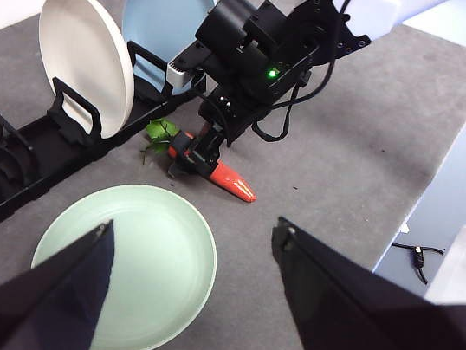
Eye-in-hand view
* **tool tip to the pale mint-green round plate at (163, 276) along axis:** 25.9cm
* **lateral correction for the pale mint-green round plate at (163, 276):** Left
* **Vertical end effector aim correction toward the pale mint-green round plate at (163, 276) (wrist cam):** Down
